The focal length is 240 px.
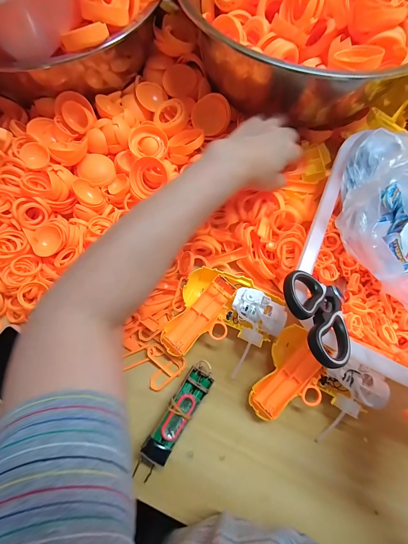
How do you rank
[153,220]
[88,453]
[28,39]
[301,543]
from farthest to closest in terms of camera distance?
[28,39], [301,543], [153,220], [88,453]

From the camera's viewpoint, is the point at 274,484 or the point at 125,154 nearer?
the point at 274,484

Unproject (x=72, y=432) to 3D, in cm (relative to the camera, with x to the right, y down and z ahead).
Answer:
(-7.5, 9.2, 14.0)

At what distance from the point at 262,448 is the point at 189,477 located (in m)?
0.095

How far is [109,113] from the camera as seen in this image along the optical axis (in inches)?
15.25

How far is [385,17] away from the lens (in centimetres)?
31.5

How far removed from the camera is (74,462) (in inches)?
5.22

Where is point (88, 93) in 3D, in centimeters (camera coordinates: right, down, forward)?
(-17.9, -27.5, 37.8)

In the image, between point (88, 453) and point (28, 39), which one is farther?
point (28, 39)

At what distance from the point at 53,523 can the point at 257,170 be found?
306mm

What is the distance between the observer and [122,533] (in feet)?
0.442

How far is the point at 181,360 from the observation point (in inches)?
12.91

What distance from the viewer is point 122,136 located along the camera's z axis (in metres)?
0.360

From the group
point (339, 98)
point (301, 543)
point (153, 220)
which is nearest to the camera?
point (153, 220)

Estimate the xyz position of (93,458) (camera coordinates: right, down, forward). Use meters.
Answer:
(-0.063, 0.106, 0.139)

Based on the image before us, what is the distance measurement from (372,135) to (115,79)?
38.7 cm

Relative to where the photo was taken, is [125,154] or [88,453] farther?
[125,154]

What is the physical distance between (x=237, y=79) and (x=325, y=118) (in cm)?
15.4

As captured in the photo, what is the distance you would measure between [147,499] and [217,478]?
84 millimetres

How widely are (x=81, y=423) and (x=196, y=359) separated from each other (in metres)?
0.198

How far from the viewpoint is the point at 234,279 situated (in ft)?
1.079

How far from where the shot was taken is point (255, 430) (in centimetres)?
30.9

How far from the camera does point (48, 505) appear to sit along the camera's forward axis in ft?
0.383
